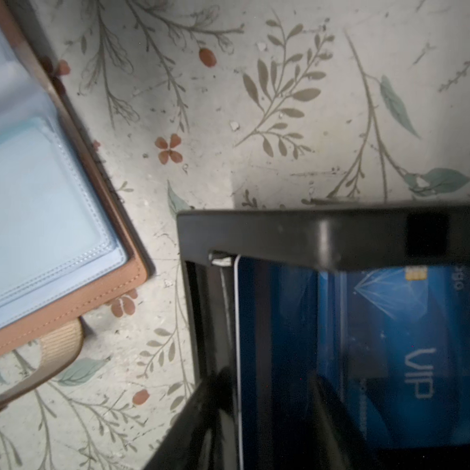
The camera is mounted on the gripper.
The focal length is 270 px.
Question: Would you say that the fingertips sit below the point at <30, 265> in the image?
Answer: yes

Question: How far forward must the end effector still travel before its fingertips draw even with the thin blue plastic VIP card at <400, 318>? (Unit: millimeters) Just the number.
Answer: 21

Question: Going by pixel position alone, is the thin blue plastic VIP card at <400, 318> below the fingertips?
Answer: no

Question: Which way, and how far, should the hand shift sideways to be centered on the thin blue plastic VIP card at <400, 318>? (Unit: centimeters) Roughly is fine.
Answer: right: 5

